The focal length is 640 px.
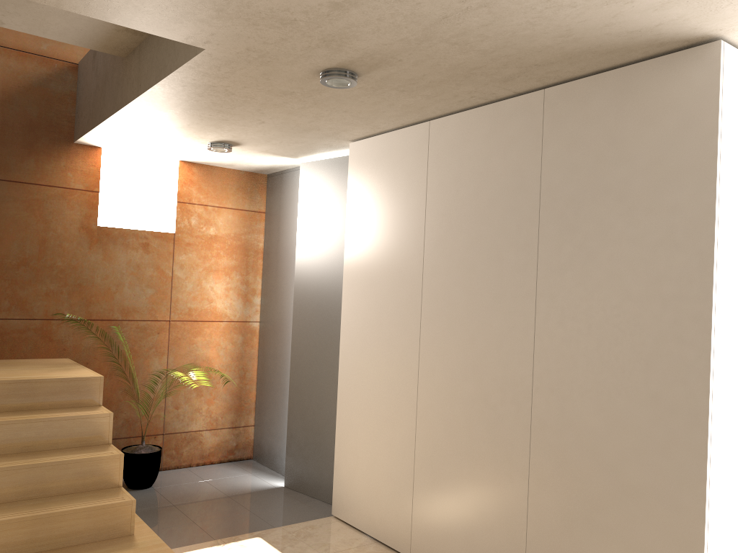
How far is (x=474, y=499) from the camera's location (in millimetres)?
3214

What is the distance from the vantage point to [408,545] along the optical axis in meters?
3.60

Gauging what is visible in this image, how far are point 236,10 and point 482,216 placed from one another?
1.57 m

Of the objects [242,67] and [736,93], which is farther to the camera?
[242,67]

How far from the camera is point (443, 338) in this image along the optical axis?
3.46 m

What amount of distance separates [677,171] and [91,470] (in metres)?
3.19

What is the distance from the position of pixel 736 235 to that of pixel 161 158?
13.8ft

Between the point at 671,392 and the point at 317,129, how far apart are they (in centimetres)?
256

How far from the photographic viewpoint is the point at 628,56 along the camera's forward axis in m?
2.60

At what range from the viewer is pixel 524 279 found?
3.03 m

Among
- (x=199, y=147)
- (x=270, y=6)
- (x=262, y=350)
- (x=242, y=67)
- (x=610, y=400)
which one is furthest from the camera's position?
(x=262, y=350)

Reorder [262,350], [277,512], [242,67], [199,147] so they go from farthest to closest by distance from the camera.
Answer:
1. [262,350]
2. [199,147]
3. [277,512]
4. [242,67]

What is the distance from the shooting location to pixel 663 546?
243 centimetres

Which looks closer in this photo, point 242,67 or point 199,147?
point 242,67

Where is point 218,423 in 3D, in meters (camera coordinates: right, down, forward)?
(-1.29, 1.25, 5.44)

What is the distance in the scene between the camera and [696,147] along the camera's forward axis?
2411 millimetres

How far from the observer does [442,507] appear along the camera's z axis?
340 centimetres

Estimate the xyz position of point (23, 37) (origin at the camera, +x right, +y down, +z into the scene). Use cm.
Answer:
(-250, -173, 463)

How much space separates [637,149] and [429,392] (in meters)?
1.67

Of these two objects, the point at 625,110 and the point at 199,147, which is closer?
the point at 625,110

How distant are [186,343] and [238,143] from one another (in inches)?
69.6

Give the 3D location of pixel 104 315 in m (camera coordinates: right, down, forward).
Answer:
(-2.02, 0.30, 4.88)

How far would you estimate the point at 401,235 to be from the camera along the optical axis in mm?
3788
